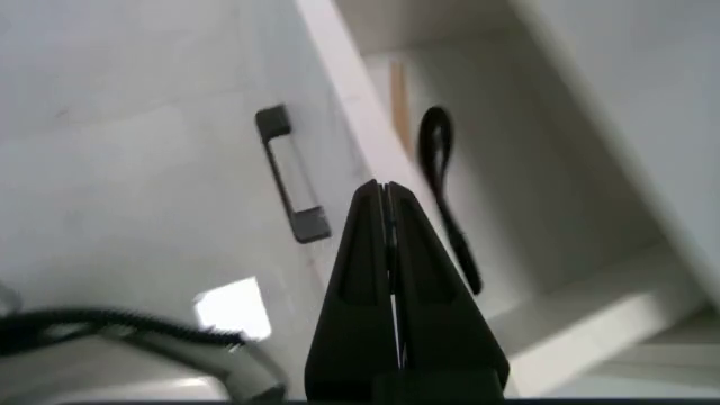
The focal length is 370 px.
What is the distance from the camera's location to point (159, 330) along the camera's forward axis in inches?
16.67

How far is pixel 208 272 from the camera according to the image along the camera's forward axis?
0.587m

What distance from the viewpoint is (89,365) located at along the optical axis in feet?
1.203

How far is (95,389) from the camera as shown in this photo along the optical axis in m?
0.358

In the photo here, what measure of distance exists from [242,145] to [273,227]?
0.152 m

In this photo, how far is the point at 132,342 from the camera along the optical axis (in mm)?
389

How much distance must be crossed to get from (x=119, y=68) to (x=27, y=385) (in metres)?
0.580

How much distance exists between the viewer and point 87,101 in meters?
0.686

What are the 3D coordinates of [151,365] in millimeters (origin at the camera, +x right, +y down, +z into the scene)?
(-212, 165, 373)

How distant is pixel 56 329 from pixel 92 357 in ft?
0.194

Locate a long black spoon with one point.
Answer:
(459, 244)

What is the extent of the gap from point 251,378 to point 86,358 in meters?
0.171

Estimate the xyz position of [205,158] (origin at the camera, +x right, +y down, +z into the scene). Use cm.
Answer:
(-26.1, -7.9, 62.7)

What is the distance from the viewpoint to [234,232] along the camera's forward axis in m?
0.596

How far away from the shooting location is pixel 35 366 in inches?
14.24
